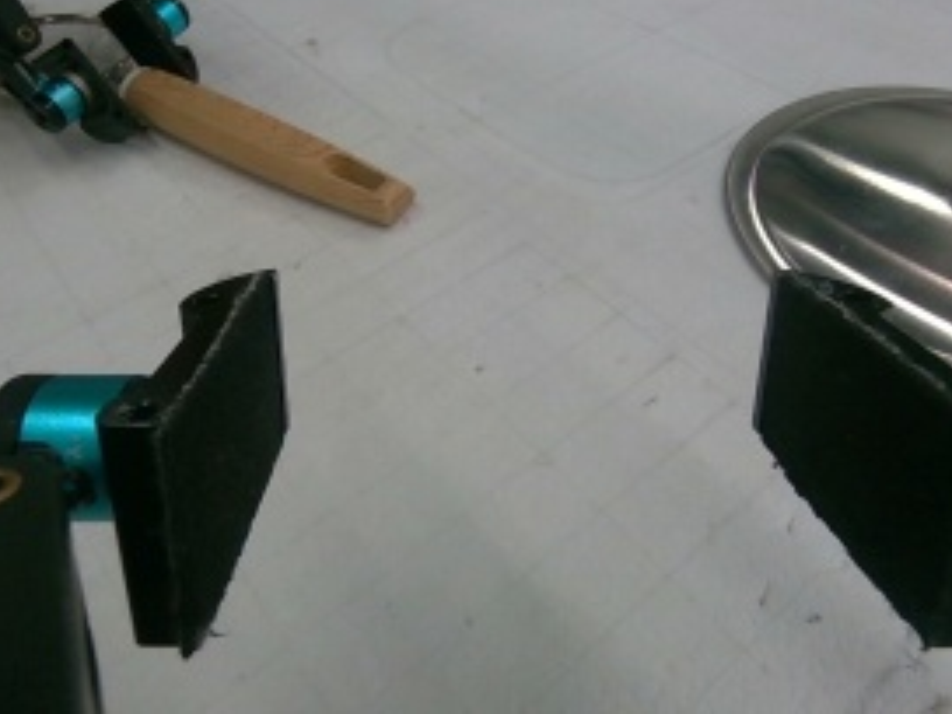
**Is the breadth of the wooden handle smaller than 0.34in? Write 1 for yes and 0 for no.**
0

